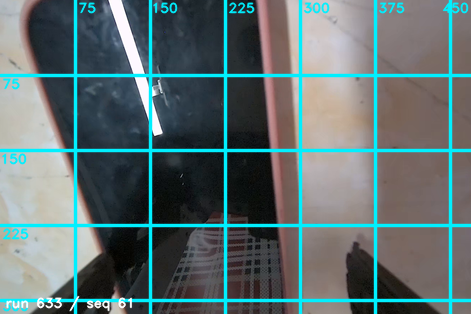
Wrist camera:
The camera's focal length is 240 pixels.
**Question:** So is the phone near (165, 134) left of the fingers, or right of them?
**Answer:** Left

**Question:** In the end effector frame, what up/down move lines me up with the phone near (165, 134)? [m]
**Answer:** Up 0.050 m

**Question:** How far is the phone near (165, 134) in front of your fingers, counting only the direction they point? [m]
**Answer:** 0.014 m

